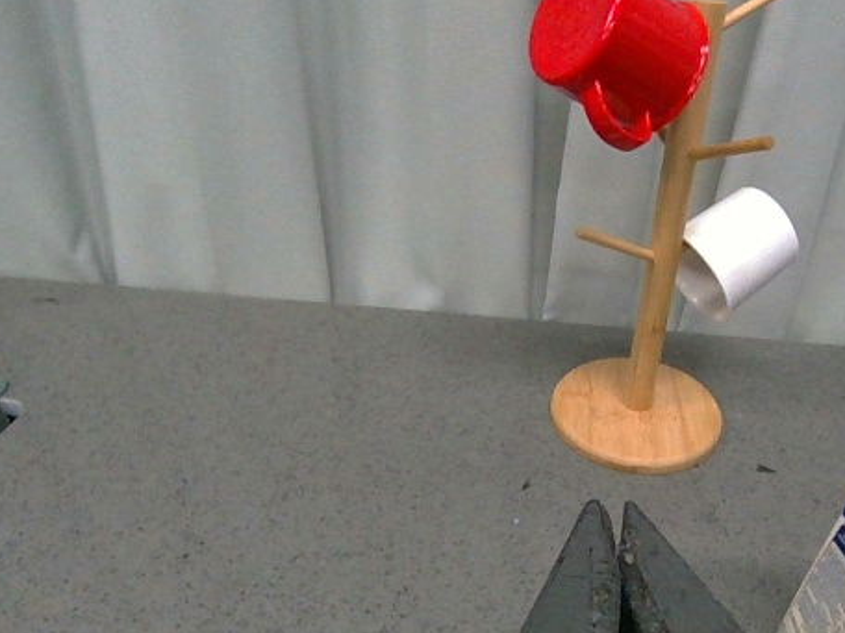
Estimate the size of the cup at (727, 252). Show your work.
Physical span ≈ 9.0 cm
Endpoints: (682, 292), (780, 207)
Span in the image = √((780 - 682)² + (292 - 207)²) = 130 px
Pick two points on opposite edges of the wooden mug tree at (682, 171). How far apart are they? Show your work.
Physical span ≈ 29.0 cm
Endpoints: (621, 469), (717, 1)
Span in the image = √((717 - 621)² + (469 - 1)²) = 478 px
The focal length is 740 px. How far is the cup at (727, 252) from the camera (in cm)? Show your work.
Distance = focal length × physical span / span in the image = 740 × 9.0 / 130 = 51.2 cm
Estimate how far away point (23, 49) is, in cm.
58.1
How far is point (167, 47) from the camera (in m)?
0.560
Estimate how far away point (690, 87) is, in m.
0.388
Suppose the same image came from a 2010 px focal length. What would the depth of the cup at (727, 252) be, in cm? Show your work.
Distance = focal length × physical span / span in the image = 2010 × 9.0 / 130 = 139.2 cm
